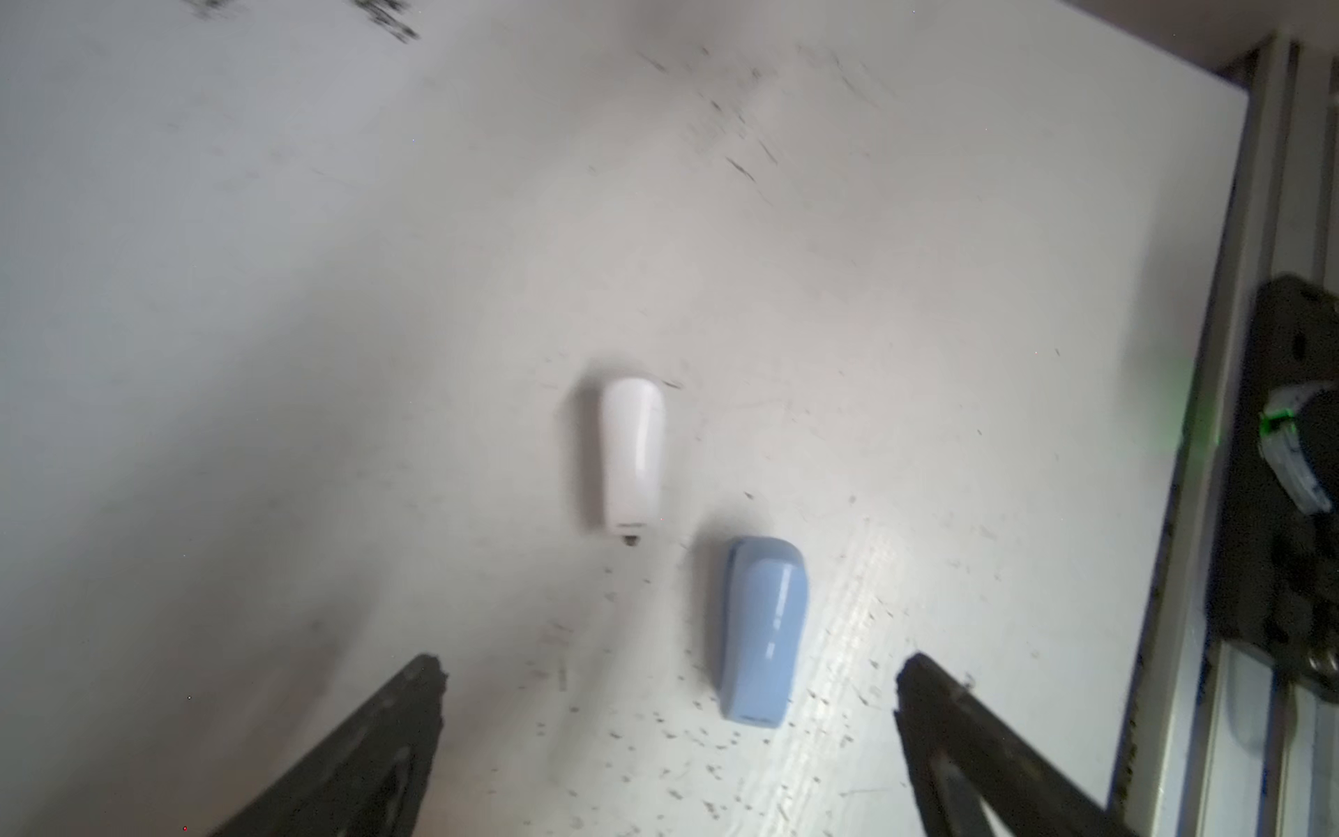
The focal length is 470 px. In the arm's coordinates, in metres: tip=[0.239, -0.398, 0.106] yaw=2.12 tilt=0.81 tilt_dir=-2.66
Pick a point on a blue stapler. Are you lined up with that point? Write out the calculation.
Blue stapler: at (764, 597)
Spot straight below the gripper: (645, 635)
Gap right in the picture ≈ 0.043 m
Gap up in the picture ≈ 0.012 m
Picture right, in the arm's axes = (cos(yaw), sin(yaw)) = (cos(2.12), sin(2.12)) = (-0.522, 0.853)
Picture up, in the arm's axes = (-sin(yaw), cos(yaw)) = (-0.853, -0.522)
Move = gap right × picture right + gap up × picture up = 0.043 × (-0.522, 0.853) + 0.012 × (-0.853, -0.522) = (-0.033, 0.030) m
New position = tip + move = (0.239, -0.398) + (-0.033, 0.030) = (0.206, -0.368) m
Distance to move = √((-0.033)² + 0.030²) = 0.045 m
Lined up (within 0.02 m)? 0.045 ≥ 0.02, so no
